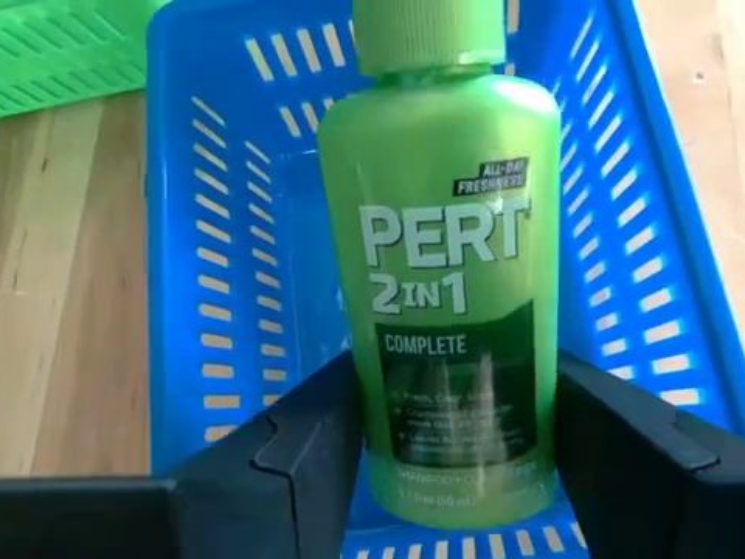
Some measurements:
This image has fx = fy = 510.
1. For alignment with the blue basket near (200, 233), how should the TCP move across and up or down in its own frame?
0.062 m to the left; 0.023 m up
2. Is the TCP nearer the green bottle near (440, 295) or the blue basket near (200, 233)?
the green bottle
